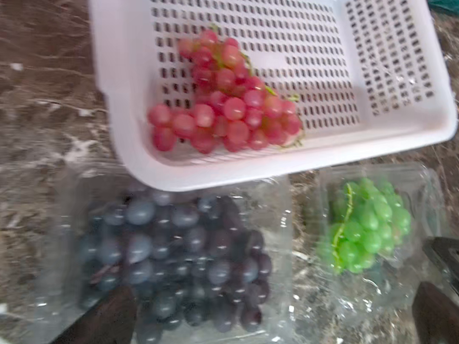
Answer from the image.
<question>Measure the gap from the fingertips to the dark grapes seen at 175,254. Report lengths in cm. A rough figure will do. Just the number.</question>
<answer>13</answer>
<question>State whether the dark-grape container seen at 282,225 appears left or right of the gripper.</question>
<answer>right</answer>
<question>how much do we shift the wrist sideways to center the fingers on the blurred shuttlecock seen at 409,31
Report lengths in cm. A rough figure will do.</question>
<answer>not in this picture</answer>
